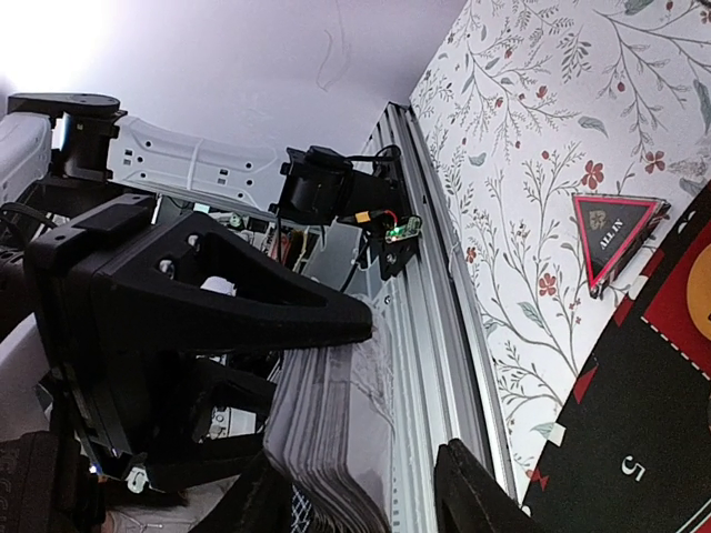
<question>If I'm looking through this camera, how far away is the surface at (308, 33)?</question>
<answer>0.494 meters</answer>
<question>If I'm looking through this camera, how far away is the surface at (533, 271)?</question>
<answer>0.237 meters</answer>
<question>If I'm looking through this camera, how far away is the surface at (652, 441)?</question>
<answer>0.127 meters</answer>
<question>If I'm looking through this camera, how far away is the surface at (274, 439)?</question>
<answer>0.078 meters</answer>
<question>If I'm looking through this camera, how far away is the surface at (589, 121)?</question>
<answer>0.209 meters</answer>
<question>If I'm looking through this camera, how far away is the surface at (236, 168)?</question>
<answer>0.371 meters</answer>
